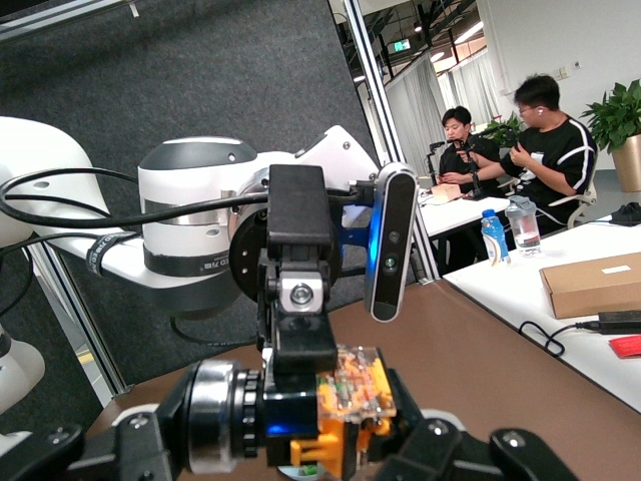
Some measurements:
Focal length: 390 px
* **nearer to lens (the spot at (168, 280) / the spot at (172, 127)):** the spot at (168, 280)
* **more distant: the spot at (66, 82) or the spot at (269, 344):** the spot at (66, 82)
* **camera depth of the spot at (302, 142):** 1.3 metres
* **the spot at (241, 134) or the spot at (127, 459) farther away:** the spot at (241, 134)
